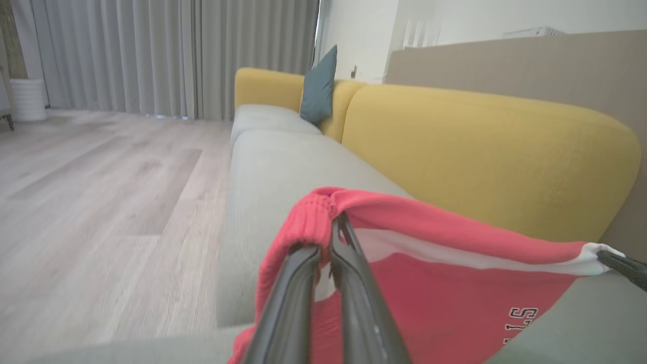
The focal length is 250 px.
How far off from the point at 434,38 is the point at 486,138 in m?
1.317

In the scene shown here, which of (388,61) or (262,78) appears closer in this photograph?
(388,61)

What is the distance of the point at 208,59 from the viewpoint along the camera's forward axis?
2948mm

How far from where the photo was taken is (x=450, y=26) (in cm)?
144.8

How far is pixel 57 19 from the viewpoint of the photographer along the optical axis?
7.745 ft

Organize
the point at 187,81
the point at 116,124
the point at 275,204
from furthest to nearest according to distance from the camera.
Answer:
the point at 187,81 → the point at 116,124 → the point at 275,204

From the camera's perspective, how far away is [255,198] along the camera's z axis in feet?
1.981

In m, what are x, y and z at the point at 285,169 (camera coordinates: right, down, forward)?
(-0.120, -0.074, 0.781)

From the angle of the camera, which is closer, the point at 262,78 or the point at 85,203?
the point at 85,203

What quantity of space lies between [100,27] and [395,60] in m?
3.188

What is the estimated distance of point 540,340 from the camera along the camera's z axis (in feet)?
0.975

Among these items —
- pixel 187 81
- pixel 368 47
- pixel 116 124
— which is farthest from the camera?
pixel 187 81

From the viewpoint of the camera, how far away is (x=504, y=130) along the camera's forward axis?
570 millimetres

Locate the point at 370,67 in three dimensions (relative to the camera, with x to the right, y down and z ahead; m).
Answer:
(0.347, -0.927, 1.819)

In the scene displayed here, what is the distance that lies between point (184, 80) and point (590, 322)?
365.4 cm

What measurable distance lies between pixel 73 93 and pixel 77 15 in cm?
81.7

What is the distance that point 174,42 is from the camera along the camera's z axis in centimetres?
275.9

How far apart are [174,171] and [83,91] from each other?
2.390m

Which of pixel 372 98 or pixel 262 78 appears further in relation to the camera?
pixel 262 78

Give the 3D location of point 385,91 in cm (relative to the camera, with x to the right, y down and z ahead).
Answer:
(28.4, -46.0, 111.7)

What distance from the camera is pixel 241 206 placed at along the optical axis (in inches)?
23.13

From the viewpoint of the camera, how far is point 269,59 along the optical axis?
123.83 inches

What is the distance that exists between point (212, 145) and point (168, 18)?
1.770 m
